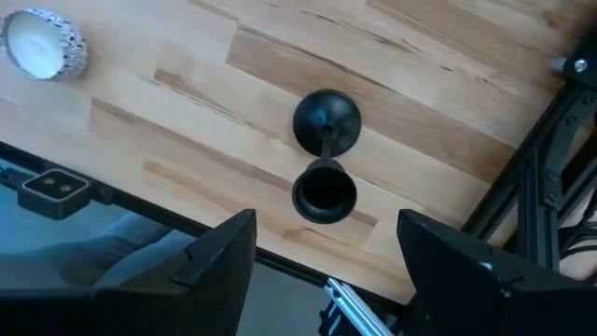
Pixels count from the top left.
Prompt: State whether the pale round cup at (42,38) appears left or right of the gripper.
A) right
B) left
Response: B

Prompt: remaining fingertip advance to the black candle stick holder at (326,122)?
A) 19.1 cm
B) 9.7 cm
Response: A

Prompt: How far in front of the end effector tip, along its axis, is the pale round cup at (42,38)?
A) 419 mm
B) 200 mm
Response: B

